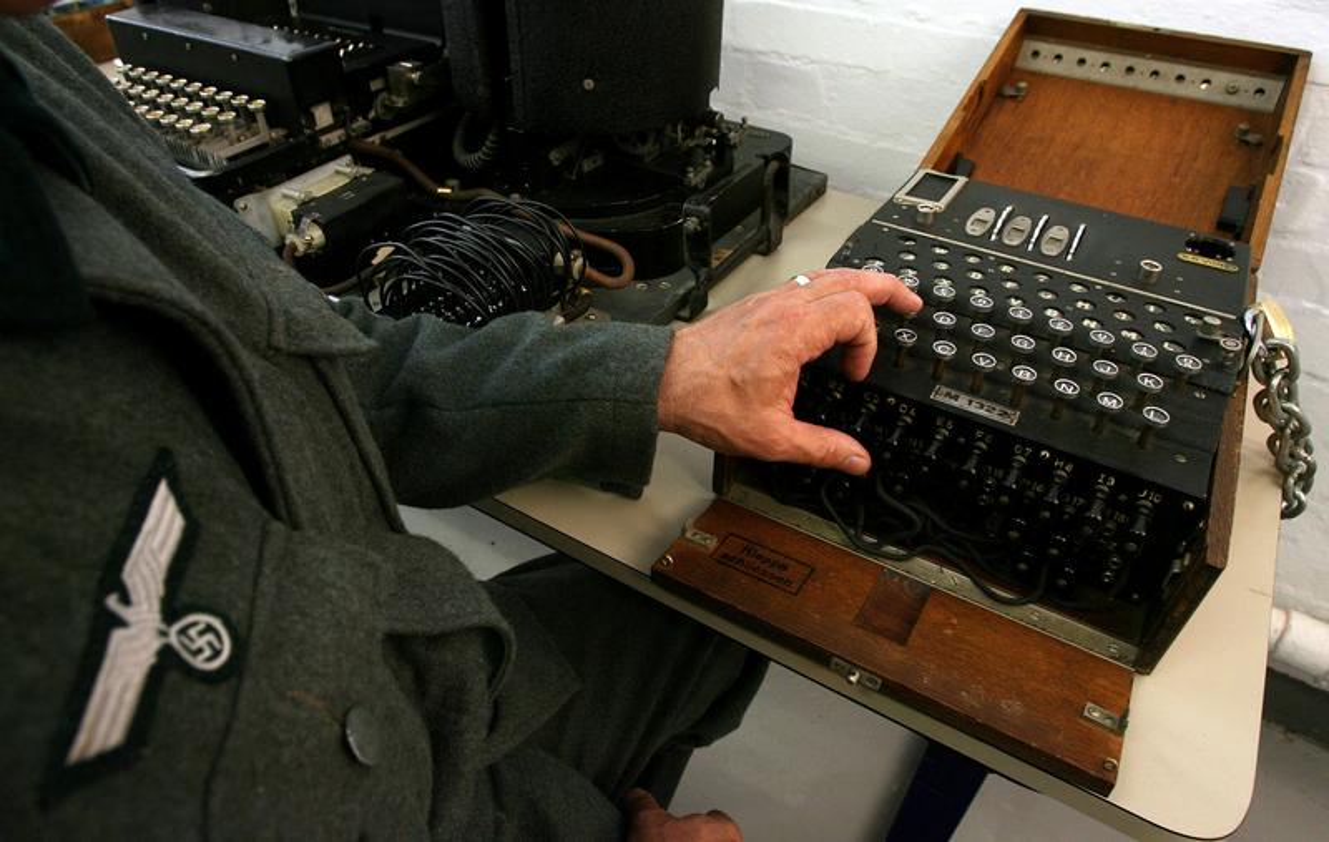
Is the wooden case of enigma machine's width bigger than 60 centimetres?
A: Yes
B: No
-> B
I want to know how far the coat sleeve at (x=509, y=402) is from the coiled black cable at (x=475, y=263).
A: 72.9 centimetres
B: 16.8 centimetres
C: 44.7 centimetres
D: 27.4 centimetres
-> B
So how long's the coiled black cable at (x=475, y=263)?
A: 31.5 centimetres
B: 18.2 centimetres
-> B
